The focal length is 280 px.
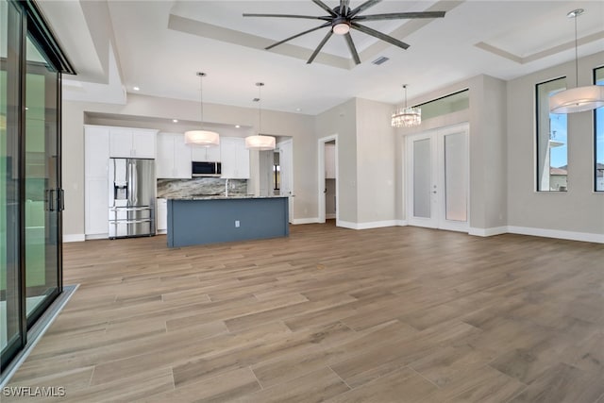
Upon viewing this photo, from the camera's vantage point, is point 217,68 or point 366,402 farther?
point 217,68

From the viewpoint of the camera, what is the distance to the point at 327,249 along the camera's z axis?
460cm

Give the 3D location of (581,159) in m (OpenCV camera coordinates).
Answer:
(4.97, -0.75, 4.95)

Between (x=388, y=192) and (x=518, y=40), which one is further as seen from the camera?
(x=388, y=192)

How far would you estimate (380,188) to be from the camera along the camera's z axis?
731 cm

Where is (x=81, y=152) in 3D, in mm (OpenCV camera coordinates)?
(-4664, -1039, 5895)

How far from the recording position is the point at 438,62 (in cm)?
504

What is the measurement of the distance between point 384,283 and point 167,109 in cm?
644

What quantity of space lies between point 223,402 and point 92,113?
7.20 meters

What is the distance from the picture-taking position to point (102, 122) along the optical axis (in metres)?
6.67

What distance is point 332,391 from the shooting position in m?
1.35

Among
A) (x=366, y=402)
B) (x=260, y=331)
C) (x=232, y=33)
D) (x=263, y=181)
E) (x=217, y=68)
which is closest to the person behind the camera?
(x=366, y=402)

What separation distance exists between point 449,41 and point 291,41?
2.48 metres

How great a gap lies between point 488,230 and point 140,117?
8.19 meters

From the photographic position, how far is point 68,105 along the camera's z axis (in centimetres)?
582

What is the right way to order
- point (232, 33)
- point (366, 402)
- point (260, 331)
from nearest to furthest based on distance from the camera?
point (366, 402) → point (260, 331) → point (232, 33)

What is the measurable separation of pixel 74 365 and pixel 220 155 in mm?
6391

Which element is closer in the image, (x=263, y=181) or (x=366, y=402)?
(x=366, y=402)

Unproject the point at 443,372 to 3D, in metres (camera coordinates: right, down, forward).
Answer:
(0.75, 0.90, 1.47)

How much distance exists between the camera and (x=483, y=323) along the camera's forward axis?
202cm

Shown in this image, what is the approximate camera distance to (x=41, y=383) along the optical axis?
1.43 metres

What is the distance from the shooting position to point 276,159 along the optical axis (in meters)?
9.85

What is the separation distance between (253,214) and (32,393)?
4406mm
